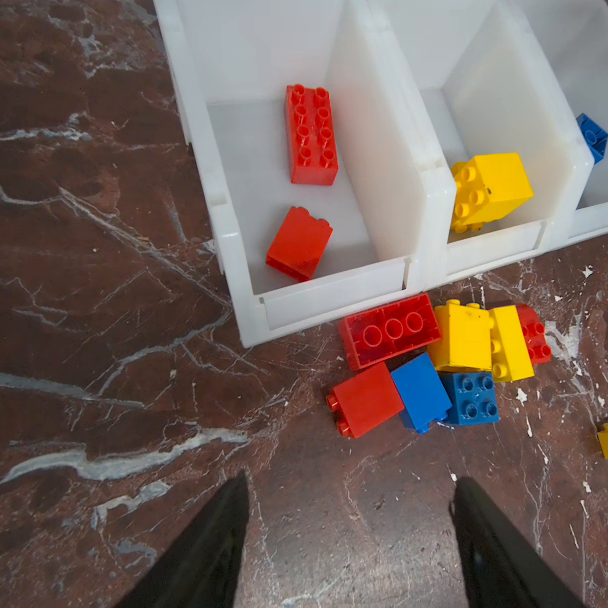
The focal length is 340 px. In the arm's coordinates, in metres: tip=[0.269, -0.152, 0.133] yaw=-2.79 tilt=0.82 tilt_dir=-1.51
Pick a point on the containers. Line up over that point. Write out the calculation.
Containers: at (387, 175)
Where the gripper would land: (286, 457)
Error right in the image ≈ 0.048 m
Error up in the image ≈ 0.158 m
Image right, in the arm's axes = (cos(yaw), sin(yaw)) = (cos(-2.79), sin(-2.79)) = (-0.939, -0.344)
Image up, in the arm's axes = (-sin(yaw), cos(yaw)) = (0.344, -0.939)
Move = error right × image right + error up × image up = 0.048 × (-0.939, -0.344) + 0.158 × (0.344, -0.939) = (0.009, -0.165) m
New position = tip + move = (0.269, -0.152) + (0.009, -0.165) = (0.278, -0.317) m
Length of the move = √(0.009² + (-0.165)²) = 0.165 m
Lined up before the move (within 0.02 m)? 0.165 ≥ 0.02, so no
